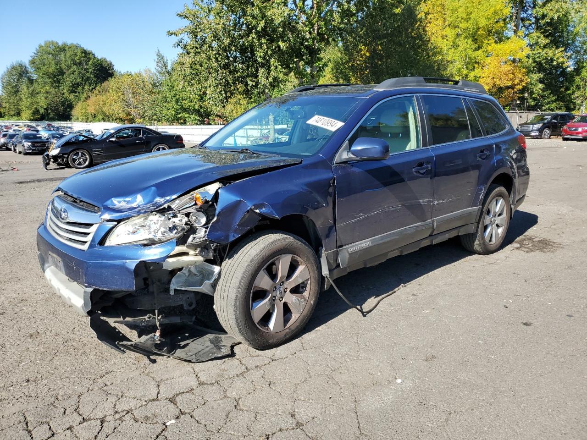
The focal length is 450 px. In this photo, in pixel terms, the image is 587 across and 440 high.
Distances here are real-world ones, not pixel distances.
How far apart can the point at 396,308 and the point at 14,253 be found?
184 inches

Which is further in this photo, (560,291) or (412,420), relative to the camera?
(560,291)

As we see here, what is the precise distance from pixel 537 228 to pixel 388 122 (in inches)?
154

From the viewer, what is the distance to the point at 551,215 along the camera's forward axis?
7477 millimetres

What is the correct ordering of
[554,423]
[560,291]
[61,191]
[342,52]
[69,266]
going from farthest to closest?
[342,52] > [560,291] > [61,191] > [69,266] > [554,423]

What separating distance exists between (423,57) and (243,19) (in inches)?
565

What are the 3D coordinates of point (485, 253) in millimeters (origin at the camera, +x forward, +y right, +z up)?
(5281, 2243, -394)

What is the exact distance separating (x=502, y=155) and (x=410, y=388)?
3.36m

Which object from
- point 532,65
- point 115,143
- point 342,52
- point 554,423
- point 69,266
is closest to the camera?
point 554,423

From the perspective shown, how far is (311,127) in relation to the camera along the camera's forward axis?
3922 millimetres

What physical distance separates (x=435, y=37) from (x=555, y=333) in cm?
3599

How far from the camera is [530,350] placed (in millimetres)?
3229

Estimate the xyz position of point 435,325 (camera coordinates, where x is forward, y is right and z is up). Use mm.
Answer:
(3623, 1142, -847)

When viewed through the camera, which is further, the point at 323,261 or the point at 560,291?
the point at 560,291

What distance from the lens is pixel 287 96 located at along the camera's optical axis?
472 centimetres

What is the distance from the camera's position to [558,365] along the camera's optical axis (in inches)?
120

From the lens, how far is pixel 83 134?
17703 mm

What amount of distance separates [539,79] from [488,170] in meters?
45.3

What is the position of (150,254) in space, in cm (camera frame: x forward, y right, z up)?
(276, -87, -21)

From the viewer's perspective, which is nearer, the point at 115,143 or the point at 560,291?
the point at 560,291

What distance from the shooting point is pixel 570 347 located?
10.7 feet

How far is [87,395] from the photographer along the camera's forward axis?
9.00 ft

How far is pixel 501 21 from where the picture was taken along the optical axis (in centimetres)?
3762
